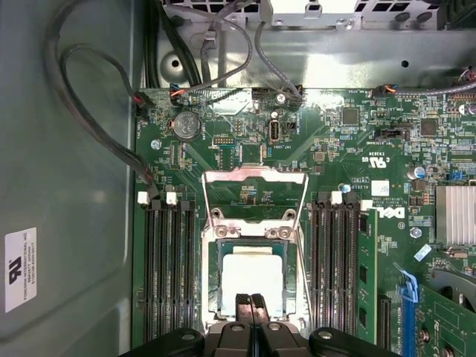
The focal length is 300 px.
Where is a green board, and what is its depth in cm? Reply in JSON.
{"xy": [334, 141], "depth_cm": 22.0}
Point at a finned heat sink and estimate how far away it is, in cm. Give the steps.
Pixel: (455, 216)
Edges: (455, 185), (455, 245)
Apparent size = 245 - 185 = 60 px
Physical size: about 4.2 cm
Depth = focal length * physical size / apparent size = 300 * 4.2 / 60 = 21.0 cm
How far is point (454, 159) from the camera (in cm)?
21.6
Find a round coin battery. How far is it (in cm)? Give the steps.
Pixel: (186, 124)
Edges: (178, 114), (197, 137)
Apparent size = sqrt((197 - 178)^2 + (137 - 114)^2) = 30 px
Physical size: about 2.2 cm
Depth = focal length * physical size / apparent size = 300 * 2.2 / 30 = 22.0 cm
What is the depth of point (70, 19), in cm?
14.5
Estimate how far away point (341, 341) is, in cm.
9.6
